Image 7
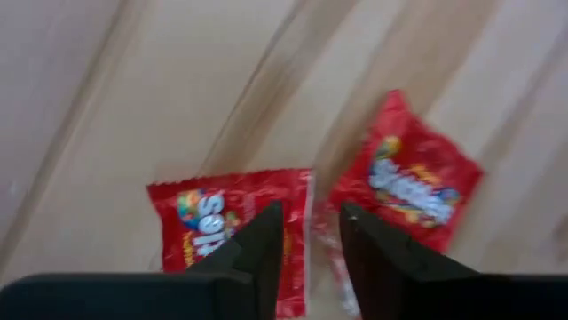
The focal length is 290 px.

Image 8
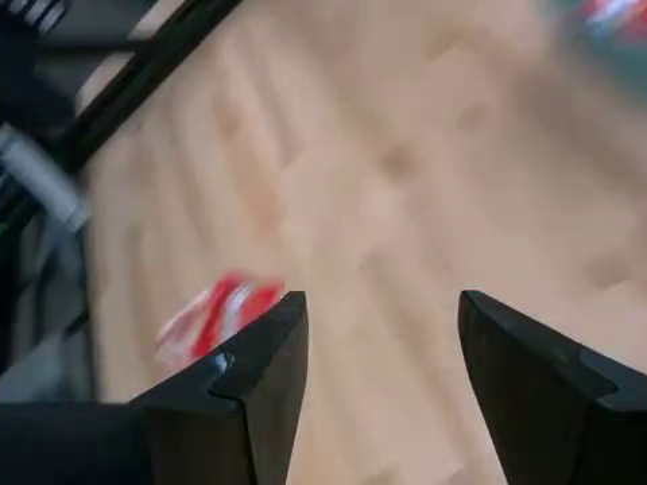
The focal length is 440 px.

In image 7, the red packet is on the right.
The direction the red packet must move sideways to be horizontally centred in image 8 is right.
